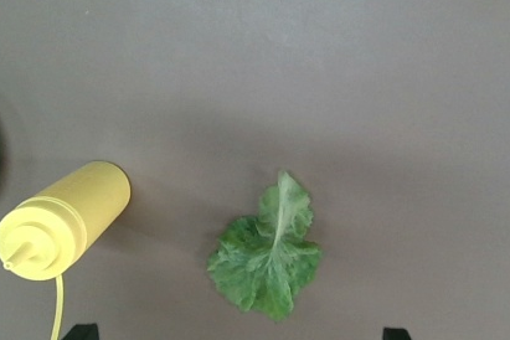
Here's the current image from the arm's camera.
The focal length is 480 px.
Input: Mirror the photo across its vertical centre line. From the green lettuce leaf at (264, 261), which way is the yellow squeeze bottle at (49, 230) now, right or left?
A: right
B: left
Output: A
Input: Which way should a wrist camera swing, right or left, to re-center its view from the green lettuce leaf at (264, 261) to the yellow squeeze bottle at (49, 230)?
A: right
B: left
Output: B
